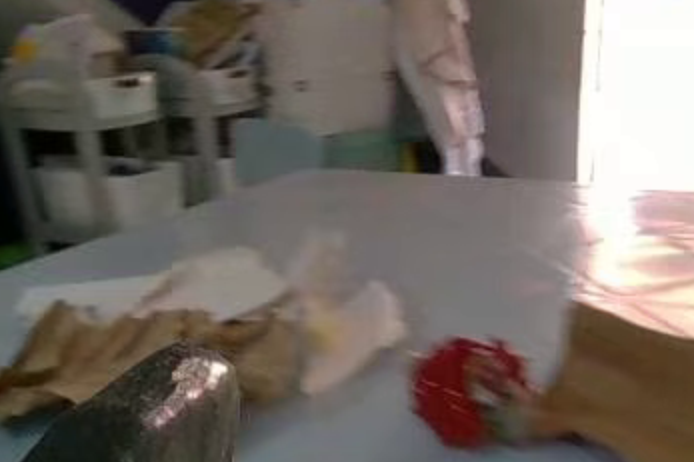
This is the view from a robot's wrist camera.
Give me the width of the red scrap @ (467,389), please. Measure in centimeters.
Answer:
4.7 cm
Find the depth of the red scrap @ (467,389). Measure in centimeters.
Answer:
32.8 cm
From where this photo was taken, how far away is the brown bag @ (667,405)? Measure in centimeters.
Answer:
35.1 cm
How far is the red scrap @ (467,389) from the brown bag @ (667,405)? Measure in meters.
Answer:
0.092 m
